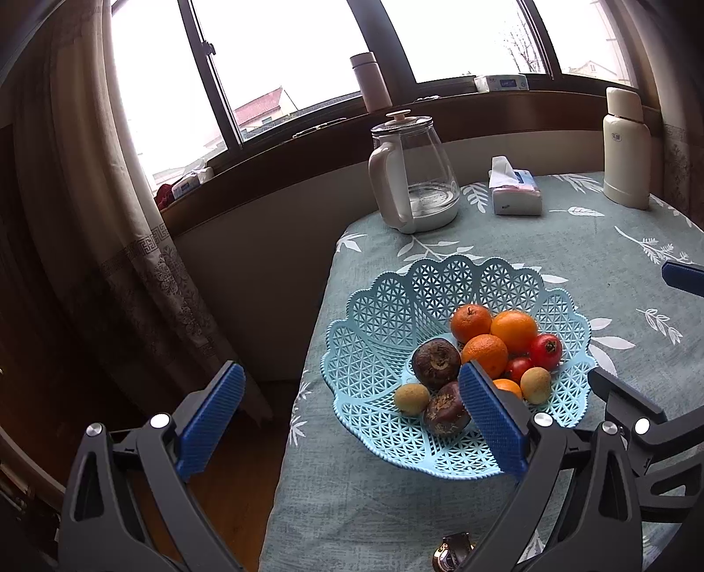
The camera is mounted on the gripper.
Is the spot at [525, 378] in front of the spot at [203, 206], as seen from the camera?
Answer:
Yes
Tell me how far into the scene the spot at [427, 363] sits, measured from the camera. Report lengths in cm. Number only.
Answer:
20
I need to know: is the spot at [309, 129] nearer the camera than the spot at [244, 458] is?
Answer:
Yes
